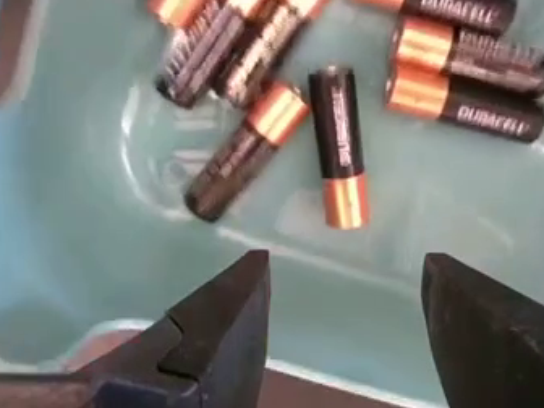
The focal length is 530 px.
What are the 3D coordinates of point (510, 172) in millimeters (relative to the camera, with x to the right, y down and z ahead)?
(78, -10, 168)

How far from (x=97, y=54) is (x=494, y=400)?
0.416 feet

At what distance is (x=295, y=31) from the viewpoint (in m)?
0.14

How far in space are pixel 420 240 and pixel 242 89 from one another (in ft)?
0.24

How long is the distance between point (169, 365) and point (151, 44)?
11.2 cm

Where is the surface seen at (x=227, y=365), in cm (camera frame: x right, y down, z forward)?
(-0.6, 2.1, 6.9)

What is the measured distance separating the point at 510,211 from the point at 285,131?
0.08 meters

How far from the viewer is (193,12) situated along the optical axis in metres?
0.14

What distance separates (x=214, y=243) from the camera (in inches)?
6.49

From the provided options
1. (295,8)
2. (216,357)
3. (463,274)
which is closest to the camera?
(216,357)

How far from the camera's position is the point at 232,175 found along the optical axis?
152mm

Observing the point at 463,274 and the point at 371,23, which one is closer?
the point at 463,274

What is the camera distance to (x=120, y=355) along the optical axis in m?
0.07

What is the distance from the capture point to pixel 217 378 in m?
0.07

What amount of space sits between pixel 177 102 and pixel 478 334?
0.10m

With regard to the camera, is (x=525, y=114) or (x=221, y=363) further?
(x=525, y=114)

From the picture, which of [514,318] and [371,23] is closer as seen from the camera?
[514,318]

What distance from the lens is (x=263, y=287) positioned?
0.09 m

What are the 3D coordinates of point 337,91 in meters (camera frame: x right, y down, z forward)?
(0.018, -0.031, 0.144)

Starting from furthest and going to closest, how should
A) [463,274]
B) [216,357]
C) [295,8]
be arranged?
[295,8]
[463,274]
[216,357]

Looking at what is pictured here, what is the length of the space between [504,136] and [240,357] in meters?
0.12

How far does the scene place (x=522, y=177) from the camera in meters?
0.17

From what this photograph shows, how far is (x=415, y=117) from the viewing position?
16.2 cm
